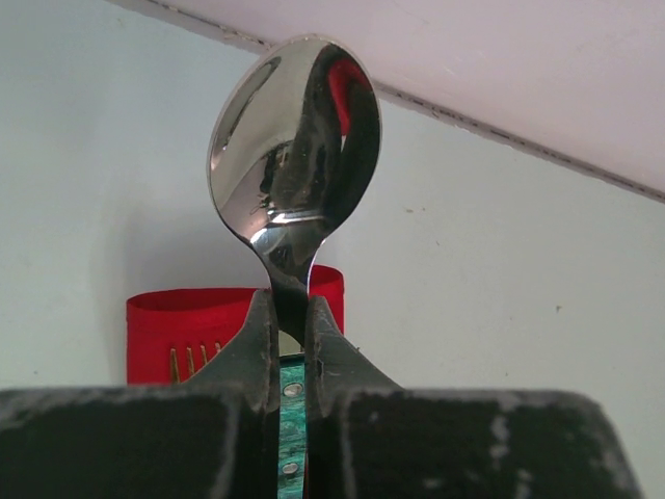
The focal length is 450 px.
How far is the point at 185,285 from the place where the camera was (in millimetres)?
206

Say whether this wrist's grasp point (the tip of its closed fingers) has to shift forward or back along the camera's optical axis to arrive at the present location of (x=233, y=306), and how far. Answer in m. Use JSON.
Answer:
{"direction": "forward", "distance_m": 0.035}

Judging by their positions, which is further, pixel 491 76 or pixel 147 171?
pixel 491 76

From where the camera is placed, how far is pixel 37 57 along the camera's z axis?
0.615ft

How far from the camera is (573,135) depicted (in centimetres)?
27.5

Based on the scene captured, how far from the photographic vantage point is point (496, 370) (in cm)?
26.6

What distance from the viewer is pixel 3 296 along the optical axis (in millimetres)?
180

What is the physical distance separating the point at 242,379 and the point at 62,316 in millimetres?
150

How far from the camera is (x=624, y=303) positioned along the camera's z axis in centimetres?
30.1

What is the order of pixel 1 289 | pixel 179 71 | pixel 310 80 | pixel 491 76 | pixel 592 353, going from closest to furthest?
pixel 310 80, pixel 1 289, pixel 179 71, pixel 491 76, pixel 592 353

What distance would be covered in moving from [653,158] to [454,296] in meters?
0.158

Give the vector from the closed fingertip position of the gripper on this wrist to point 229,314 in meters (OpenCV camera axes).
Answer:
(-0.032, 0.009, 0.034)

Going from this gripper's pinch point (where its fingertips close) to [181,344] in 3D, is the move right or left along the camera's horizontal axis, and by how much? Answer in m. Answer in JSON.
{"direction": "left", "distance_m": 0.050}

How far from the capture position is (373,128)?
128 mm

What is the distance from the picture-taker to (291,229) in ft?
0.418

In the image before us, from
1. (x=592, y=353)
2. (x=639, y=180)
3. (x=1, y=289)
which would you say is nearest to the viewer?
(x=1, y=289)

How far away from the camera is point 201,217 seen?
210 mm

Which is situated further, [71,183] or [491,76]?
[491,76]

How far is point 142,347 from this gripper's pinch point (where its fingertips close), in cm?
7.5

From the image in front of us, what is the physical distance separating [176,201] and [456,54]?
0.156m

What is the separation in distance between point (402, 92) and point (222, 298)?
0.151m

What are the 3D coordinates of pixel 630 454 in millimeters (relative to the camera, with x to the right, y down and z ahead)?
(192, 133, 299)

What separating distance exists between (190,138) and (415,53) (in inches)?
4.73

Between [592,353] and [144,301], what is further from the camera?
[592,353]

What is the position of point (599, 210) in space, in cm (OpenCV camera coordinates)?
(16.9, -2.5, 29.5)

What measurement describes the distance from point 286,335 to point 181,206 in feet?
0.405

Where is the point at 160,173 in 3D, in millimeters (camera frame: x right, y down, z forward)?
(-81, -36, 204)
